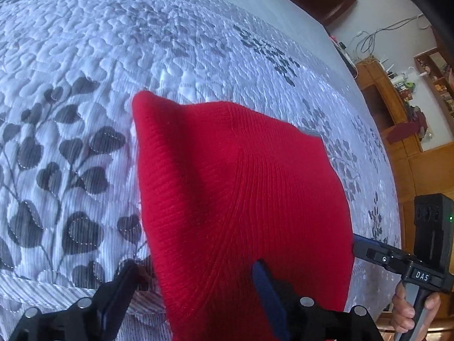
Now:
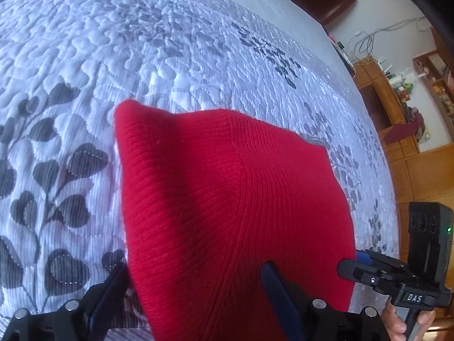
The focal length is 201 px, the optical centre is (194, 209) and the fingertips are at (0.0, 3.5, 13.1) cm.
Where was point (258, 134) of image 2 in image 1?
[256, 123]
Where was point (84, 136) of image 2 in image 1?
[104, 120]
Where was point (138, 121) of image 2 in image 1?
[152, 108]
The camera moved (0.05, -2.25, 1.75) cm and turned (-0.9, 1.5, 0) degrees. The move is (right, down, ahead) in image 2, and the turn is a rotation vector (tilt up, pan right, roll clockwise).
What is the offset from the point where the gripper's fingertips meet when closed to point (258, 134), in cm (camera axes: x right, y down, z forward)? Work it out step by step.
Match in image 1: (256, 123)
Lens distortion: too large to triangulate
Depth ≈ 17.1 cm
Right of the camera ≈ 6.0 cm
Down from the camera ≈ -7.0 cm
From the fingertips = (right, down, depth) - fingertips = (6.0, -7.0, 17.1) - (0.0, 3.5, 13.1) = (6.0, -10.5, 4.0) cm
Between the fingers? no
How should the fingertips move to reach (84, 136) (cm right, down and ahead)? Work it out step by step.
Match in image 1: (104, 120)
Lens distortion: too large to triangulate
Depth ≈ 11.4 cm
Right of the camera ≈ -7.5 cm
Down from the camera ≈ -5.0 cm
From the fingertips = (right, down, depth) - fingertips = (-7.5, -5.0, 11.4) - (0.0, 3.5, 13.1) = (-7.5, -8.5, -1.7) cm
Between the fingers? no
